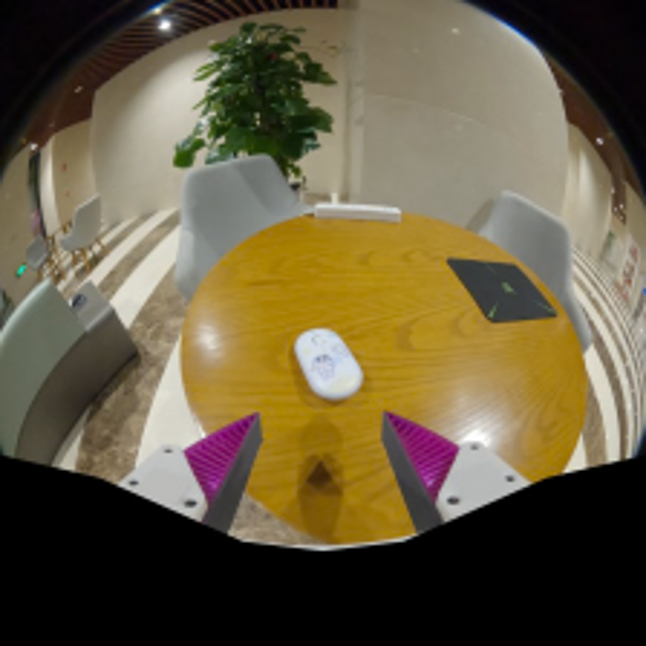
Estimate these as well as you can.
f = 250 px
The span of the white mouse from edge to edge is 0.055 m.
Straight-line distance, the flat dark mouse mat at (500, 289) to the round wooden worktop at (405, 353): 0.295 m.
Comparing how far the round wooden worktop and the flat dark mouse mat are from the camera, the nearer is the round wooden worktop.
